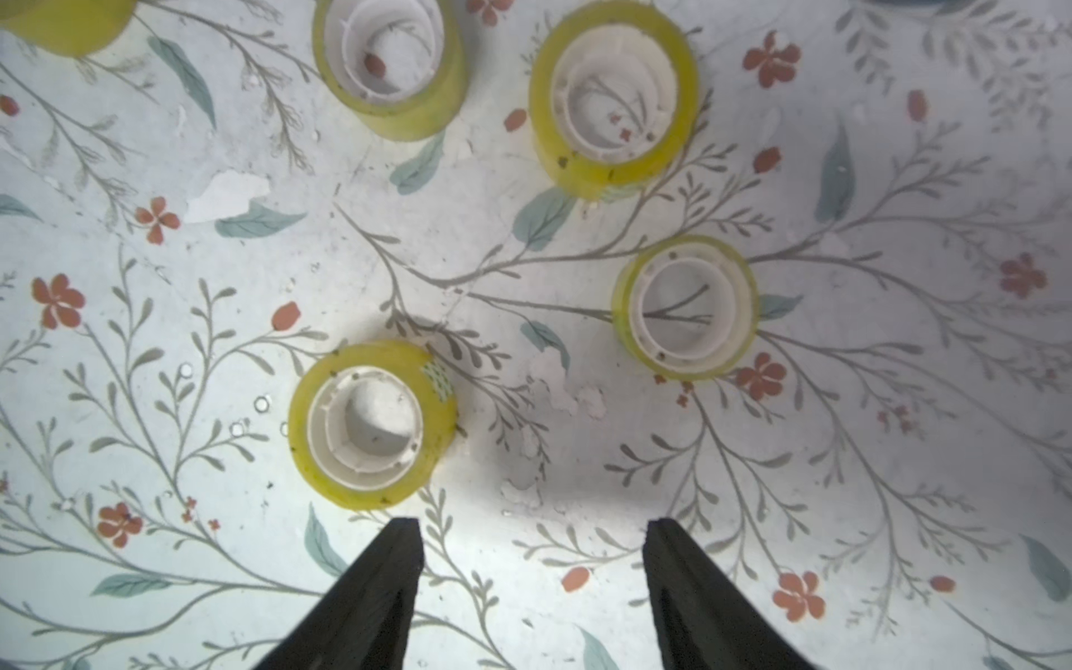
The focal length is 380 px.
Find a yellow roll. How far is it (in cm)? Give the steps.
Pixel: (366, 475)
Edge pixels: (356, 345), (390, 505)
Span in the image = sqrt((390 - 356)**2 + (505 - 345)**2) = 164 px
Actual span ~ 4.7 cm
Distance from the camera = focal length * actual span / span in the image = 380 * 4.7 / 164 = 10.9 cm
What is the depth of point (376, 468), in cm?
12.0
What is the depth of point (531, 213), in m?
0.128
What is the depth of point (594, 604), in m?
0.135
